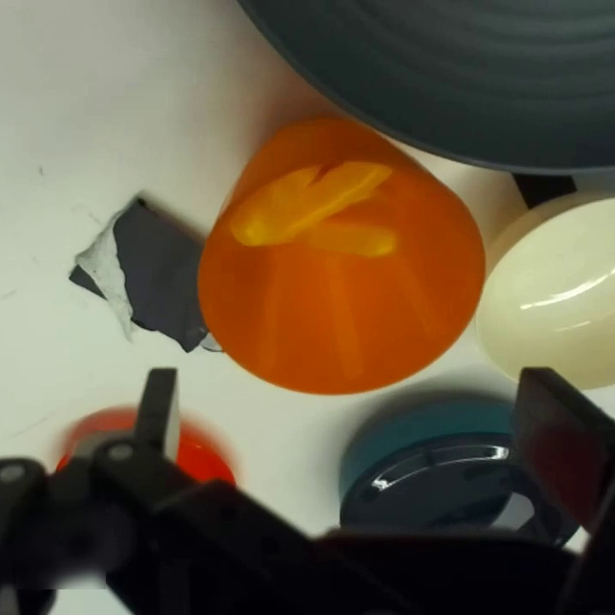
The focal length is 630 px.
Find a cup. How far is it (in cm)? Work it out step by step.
Position in the image: (340, 317)
Edges: (260, 378), (416, 163)
Size in pixels = sqrt((416 - 260)^2 + (378 - 163)^2) = 266 px
Actual size: about 7.2 cm
Distance from the camera = focal length * actual size / size in pixels = 630 * 7.2 / 266 = 17.1 cm
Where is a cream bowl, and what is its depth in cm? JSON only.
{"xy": [605, 291], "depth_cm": 24.4}
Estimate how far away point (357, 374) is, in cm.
18.1
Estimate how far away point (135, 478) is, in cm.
10.8
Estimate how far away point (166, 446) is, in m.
0.129
